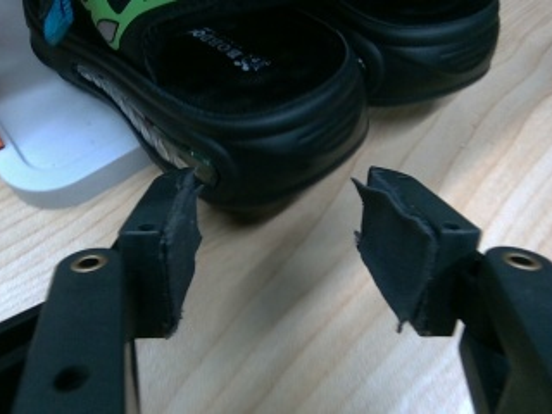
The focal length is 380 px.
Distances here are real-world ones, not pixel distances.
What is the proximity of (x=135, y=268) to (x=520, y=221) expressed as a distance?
14.1 cm

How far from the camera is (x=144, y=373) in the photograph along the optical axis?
10.8 centimetres

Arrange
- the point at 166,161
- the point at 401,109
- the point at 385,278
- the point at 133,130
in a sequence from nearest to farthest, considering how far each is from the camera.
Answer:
the point at 385,278 → the point at 166,161 → the point at 133,130 → the point at 401,109

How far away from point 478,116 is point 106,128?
16.2 centimetres

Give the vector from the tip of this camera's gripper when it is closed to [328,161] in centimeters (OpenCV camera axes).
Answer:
(1.7, -0.9, 0.3)

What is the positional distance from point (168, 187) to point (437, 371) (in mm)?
96

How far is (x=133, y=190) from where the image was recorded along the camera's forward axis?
5.54 inches

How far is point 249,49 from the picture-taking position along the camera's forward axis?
0.108m

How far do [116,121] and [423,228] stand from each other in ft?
0.409

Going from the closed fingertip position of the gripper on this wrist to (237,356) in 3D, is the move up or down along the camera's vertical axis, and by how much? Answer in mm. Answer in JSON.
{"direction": "down", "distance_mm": 50}

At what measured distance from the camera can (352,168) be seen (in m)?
0.154

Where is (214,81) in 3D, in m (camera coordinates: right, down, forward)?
(-0.017, -0.034, 0.100)

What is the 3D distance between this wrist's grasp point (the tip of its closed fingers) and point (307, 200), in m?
0.039

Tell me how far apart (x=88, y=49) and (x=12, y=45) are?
84mm

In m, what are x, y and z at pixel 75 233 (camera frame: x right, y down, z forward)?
(-0.072, 0.010, 0.130)

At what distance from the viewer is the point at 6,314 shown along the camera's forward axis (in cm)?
11.4

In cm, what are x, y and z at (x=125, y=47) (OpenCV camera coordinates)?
(-4.3, -4.6, 10.4)

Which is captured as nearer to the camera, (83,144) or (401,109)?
(83,144)

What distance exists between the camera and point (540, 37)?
20.9cm

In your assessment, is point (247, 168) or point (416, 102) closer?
point (247, 168)

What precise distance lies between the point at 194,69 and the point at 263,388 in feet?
0.307

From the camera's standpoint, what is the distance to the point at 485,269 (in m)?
0.069

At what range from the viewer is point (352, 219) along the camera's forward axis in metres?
0.141

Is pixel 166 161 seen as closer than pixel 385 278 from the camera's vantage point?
No

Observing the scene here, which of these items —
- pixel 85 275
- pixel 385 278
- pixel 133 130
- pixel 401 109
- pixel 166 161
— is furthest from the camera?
pixel 401 109

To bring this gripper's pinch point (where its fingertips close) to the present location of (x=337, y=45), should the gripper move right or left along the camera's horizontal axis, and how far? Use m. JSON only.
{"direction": "right", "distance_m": 0.020}

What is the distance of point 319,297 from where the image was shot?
0.125m
